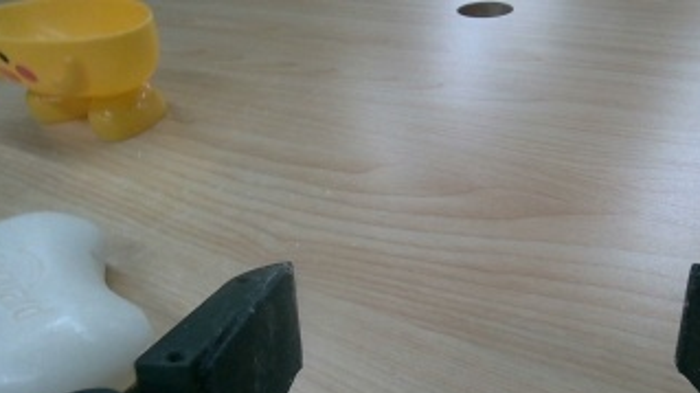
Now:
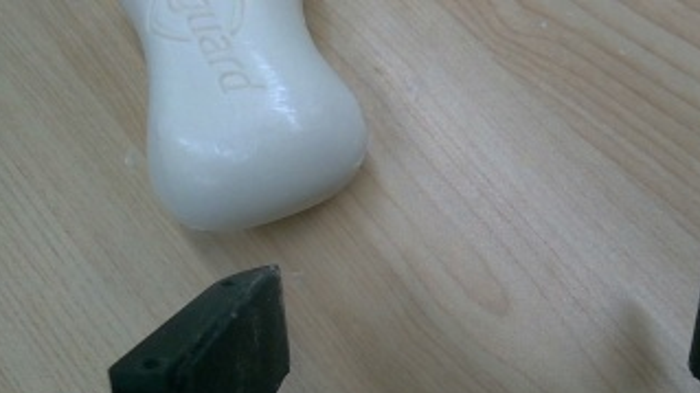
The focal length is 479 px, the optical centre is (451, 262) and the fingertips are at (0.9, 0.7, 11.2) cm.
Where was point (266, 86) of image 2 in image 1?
[58, 310]
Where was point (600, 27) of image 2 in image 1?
[336, 236]
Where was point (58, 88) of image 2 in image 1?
out of view
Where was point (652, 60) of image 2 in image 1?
[376, 243]
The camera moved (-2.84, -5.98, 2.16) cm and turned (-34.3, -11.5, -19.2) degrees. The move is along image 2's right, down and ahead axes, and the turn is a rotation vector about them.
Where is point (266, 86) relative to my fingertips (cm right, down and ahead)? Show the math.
Match in image 1: (58, 310)
Lens distortion: small
Without the rotation = (58, 310) rotated by (34.3, 11.5, 19.2) degrees = (193, -115)
Disparity in y = -115 − 86 = -201 px
Pixels from centre = -115 − 262 = -377 px
Depth = (focal length × move down − pixels from centre × move ahead) / disparity = (479 × (-5.98) − (-377) × 2.16) / (-201) = (-2864.42 − (-814.32)) / (-201) = -2050.1 / (-201) = 10.2 cm
Right of the camera = (x − centre x) × depth / focal length = (266 − 451) × 10.2 / 479 = -3.9 cm
Down from the camera = (y − centre y) × depth / focal length = (86 − 262) × 10.2 / 479 = -3.7 cm
From the fingertips = (right, down, depth) − fingertips = (-3.9, -3.7, 10.2) − (0.9, 0.7, 11.2) = (-4.8, -4.4, -1.0) cm
Between the fingers? no
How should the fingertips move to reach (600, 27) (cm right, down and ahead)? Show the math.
Match in image 1: (336, 236)
Lens distortion: small
Without the rotation = (336, 236) rotated by (34.3, 11.5, 19.2) degrees = (494, -126)
Disparity in y = -126 − 27 = -153 px
Pixels from centre = -126 − 262 = -388 px
Depth = (focal length × move down − pixels from centre × move ahead) / disparity = (479 × (-5.98) − (-388) × 2.16) / (-153) = (-2864.42 − (-838.08)) / (-153) = -2026.34 / (-153) = 13.2 cm
Right of the camera = (x − centre x) × depth / focal length = (600 − 451) × 13.2 / 479 = 4.1 cm
Down from the camera = (y − centre y) × depth / focal length = (27 − 262) × 13.2 / 479 = -6.5 cm
From the fingertips = (right, down, depth) − fingertips = (4.1, -6.5, 13.2) − (0.9, 0.7, 11.2) = (3.2, -7.2, 2.0) cm
Between the fingers? no
